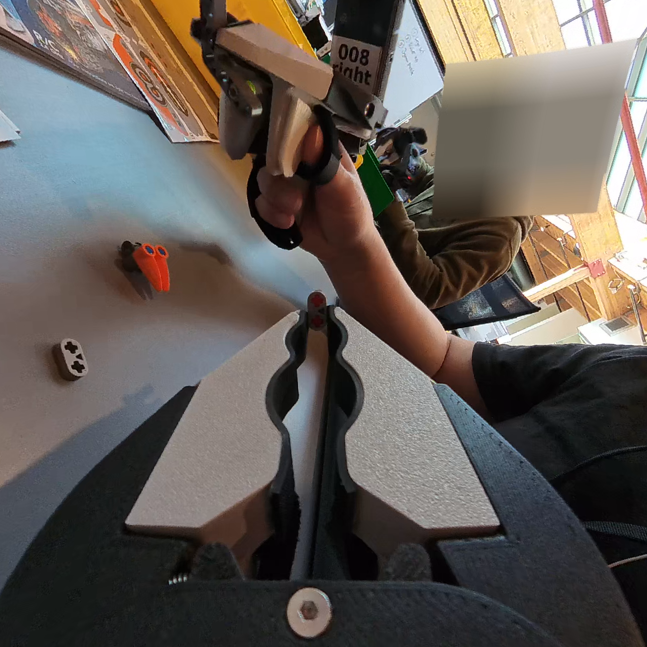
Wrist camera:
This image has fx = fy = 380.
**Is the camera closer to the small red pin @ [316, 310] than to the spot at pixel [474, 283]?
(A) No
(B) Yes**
(B)

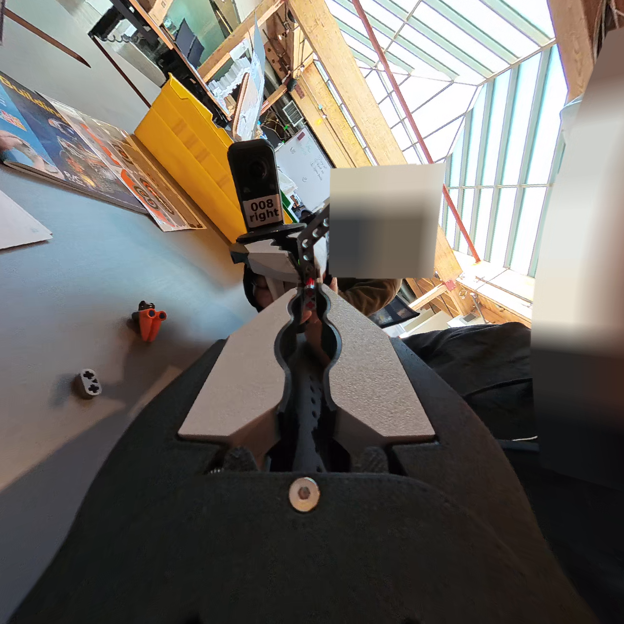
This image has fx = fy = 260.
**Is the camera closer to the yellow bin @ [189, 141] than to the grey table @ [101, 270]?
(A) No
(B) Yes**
(A)

